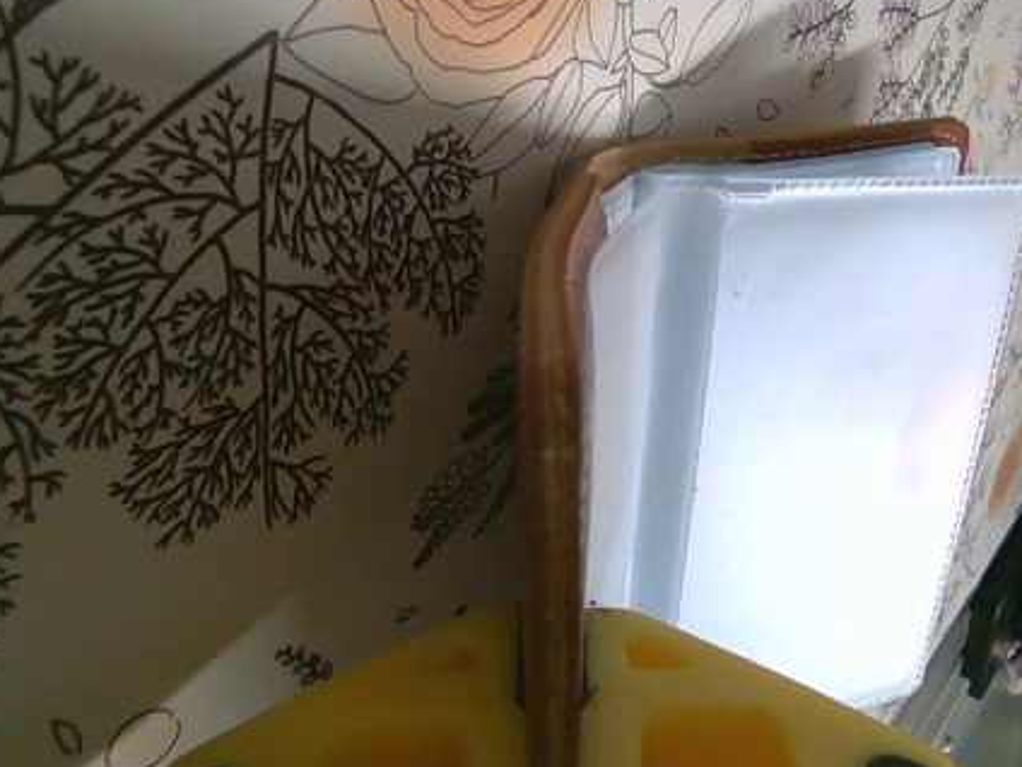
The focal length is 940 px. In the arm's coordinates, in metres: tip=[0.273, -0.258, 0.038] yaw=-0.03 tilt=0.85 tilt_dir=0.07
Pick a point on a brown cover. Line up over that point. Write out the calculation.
Brown cover: at (555, 473)
Going straight down, the gripper lands at: (386, 556)
Offset right in the picture ≈ -0.006 m (as if seen from straight overhead; perspective puts the point's pixel right of the landing spot)
Offset up in the picture ≈ 0.027 m
Picture right, in the arm's axes = (cos(yaw), sin(yaw)) = (cos(-0.03), sin(-0.03)) = (1.000, -0.030)
Picture up, in the arm's axes = (-sin(yaw), cos(yaw)) = (0.030, 1.000)
Move = offset right * picture right + offset up * picture up = -0.006 * (1.000, -0.030) + 0.027 * (0.030, 1.000) = (-0.005, 0.027) m
Goal = tip + move = (0.273, -0.258) + (-0.005, 0.027) = (0.268, -0.231) m
Distance to move = sqrt((-0.005)^2 + 0.027^2) = 0.027 m
Lined up before the move (within 0.02 m)? 0.027 >= 0.02, so no
